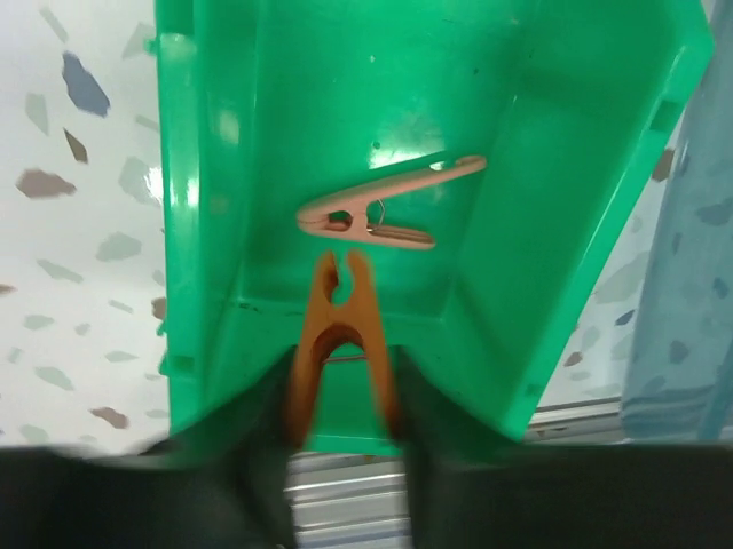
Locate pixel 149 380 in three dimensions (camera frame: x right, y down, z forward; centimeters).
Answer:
(-11.6, 5.3, 22.8)

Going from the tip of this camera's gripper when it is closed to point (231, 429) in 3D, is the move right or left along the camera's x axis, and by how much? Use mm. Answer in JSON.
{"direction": "left", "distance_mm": 18}

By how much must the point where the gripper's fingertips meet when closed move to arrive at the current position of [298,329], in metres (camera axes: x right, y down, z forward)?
(-0.024, -0.002, 0.044)

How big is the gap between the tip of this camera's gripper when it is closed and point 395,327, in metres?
0.062

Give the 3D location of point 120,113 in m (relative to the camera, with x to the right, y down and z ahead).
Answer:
(-0.096, -0.062, 0.167)

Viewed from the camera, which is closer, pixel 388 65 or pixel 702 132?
pixel 388 65

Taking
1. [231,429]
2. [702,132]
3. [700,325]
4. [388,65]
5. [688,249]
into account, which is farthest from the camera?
[700,325]

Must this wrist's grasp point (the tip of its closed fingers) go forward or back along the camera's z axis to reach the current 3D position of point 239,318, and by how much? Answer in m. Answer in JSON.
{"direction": "forward", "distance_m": 0.041}

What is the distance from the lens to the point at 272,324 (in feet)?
0.624

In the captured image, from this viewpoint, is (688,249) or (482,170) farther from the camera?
(688,249)

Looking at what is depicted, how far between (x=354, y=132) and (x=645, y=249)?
6.13 inches

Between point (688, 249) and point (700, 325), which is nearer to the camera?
point (688, 249)

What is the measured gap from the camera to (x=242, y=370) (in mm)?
164

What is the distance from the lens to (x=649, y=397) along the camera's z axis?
27.2cm

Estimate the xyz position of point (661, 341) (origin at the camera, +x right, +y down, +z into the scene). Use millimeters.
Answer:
(163, 36, 251)

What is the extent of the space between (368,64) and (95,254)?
0.141 meters

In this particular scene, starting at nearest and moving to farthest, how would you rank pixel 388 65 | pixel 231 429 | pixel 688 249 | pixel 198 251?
pixel 231 429 → pixel 198 251 → pixel 388 65 → pixel 688 249

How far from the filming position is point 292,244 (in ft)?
0.636

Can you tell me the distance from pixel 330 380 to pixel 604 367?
0.174m

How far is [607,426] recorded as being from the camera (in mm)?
282

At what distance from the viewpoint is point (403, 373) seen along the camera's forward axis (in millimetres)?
114

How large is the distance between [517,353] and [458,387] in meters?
0.040

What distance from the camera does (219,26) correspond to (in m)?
0.106

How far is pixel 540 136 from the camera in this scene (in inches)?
5.81

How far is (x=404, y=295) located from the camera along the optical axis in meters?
0.209

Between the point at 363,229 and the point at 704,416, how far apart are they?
0.869ft

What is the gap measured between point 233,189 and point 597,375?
22.5cm
